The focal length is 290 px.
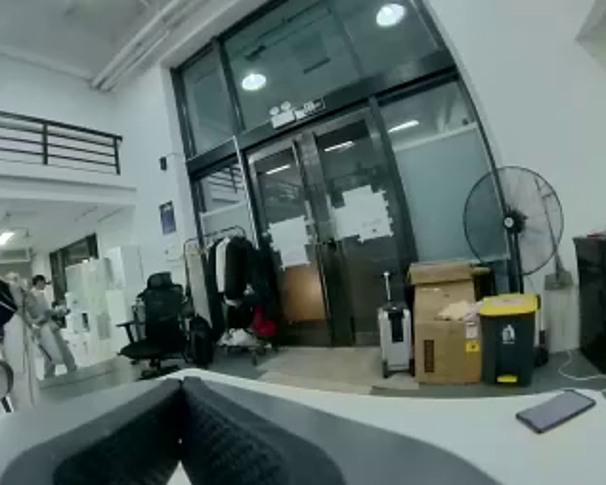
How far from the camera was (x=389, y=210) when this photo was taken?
120.70 inches

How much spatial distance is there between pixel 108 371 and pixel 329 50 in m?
4.989

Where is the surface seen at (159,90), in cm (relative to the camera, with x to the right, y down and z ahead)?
(-206.7, -243.3, 378.6)

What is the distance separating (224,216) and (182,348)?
1855 millimetres

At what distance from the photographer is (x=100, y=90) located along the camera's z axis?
389.5cm

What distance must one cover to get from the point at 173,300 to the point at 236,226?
1.192 m

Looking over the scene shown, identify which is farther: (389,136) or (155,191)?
(155,191)

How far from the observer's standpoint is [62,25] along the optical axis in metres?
2.600

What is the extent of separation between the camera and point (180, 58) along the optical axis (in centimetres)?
387.4

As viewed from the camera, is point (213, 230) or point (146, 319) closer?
point (146, 319)

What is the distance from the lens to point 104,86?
3879 millimetres

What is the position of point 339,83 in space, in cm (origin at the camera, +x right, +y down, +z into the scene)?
(51.1, -181.1, 324.2)

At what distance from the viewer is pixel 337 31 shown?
320.6 centimetres

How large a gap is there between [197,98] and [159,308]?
129.70 inches

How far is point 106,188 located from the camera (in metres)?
3.556

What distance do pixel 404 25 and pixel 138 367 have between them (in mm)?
5254

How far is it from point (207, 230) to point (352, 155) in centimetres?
213.6

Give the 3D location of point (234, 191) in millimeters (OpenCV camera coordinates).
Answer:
(-881, -678, 3740)

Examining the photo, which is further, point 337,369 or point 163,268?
point 163,268

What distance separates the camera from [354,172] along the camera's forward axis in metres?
3.174

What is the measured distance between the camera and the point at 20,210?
297.8cm
